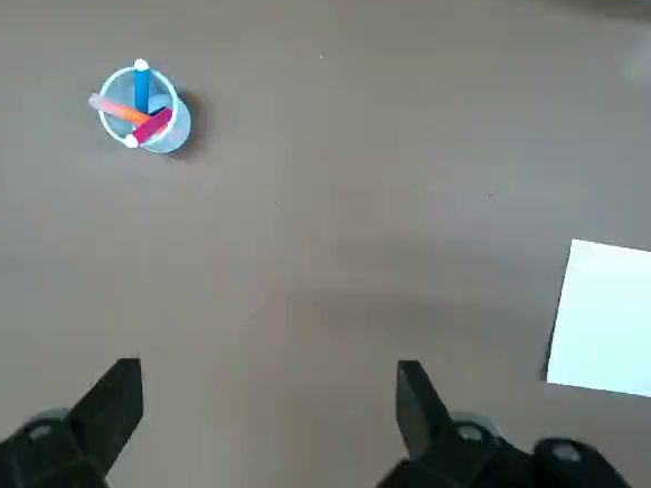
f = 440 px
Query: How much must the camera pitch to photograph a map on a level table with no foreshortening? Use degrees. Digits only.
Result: 8
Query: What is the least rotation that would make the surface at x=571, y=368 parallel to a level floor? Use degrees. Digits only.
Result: 0
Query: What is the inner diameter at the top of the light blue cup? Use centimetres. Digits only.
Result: 8.3
